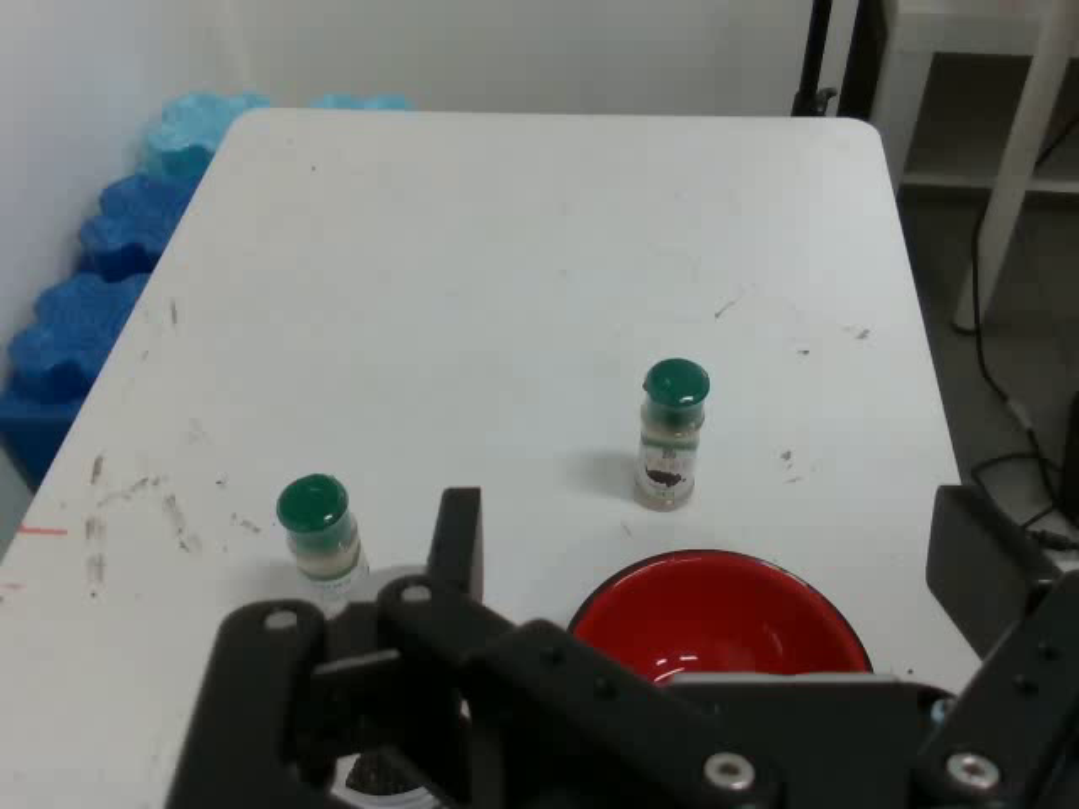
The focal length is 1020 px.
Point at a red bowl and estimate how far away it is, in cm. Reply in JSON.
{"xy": [683, 610], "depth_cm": 55.0}
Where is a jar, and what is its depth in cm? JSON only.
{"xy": [676, 383], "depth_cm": 57.0}
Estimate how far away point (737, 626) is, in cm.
54.7
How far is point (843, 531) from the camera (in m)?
0.62
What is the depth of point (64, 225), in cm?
91.4
